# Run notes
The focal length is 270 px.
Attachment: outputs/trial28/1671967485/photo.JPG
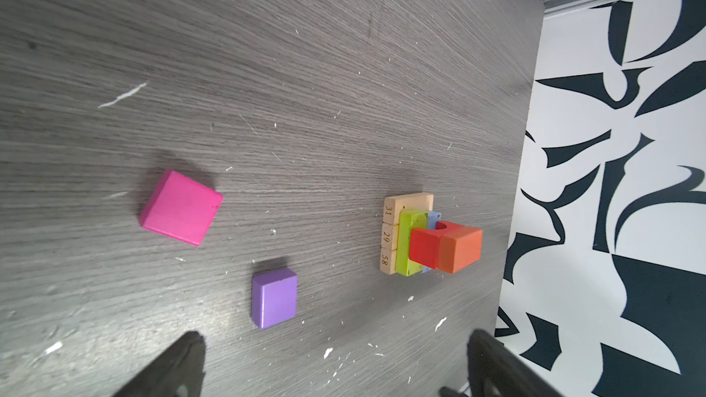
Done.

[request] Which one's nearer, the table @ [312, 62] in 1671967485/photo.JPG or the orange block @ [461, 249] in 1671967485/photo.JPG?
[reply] The table.
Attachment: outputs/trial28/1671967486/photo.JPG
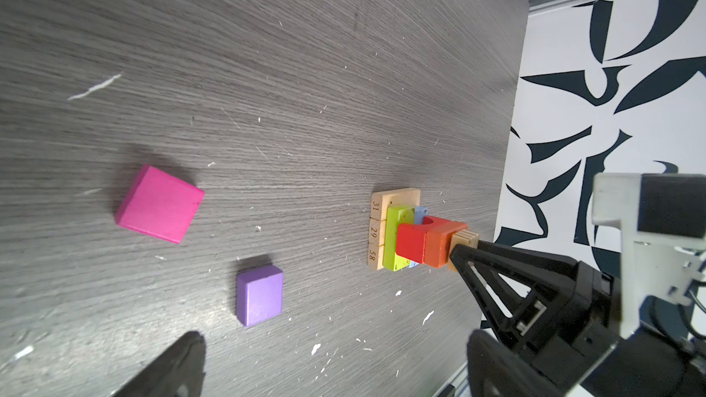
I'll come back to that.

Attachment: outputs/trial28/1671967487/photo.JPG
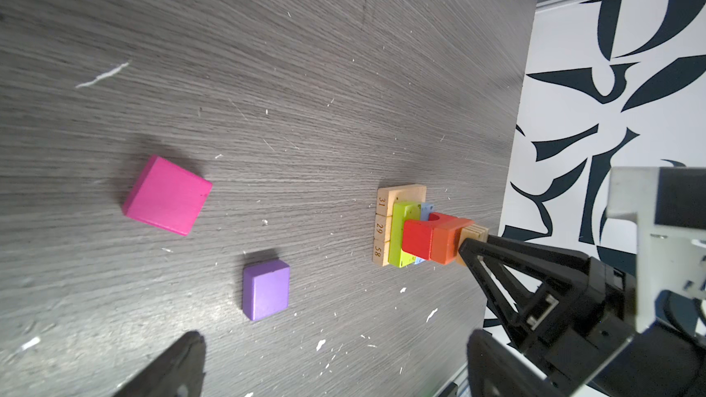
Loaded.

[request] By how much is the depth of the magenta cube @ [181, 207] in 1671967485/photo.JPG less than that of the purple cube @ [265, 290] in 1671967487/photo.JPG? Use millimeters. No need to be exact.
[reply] 41 millimetres.
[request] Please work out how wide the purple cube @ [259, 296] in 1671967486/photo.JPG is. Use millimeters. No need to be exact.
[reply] 32 millimetres.
